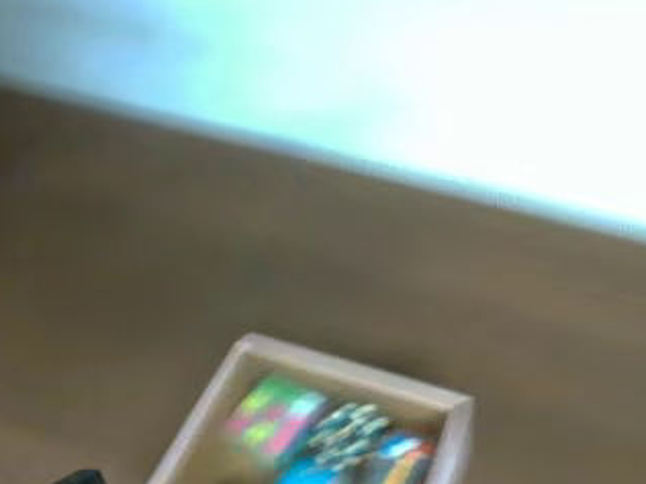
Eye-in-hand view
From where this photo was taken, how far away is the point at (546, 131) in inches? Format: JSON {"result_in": 25.7}
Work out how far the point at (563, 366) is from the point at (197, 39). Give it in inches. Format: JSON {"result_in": 21.3}
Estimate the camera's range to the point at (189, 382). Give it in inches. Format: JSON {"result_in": 25.3}
